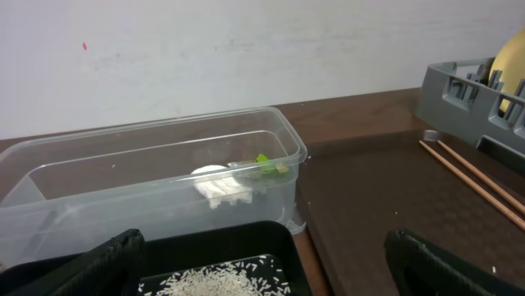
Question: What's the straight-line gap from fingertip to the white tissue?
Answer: My estimate: 6.6 inches.

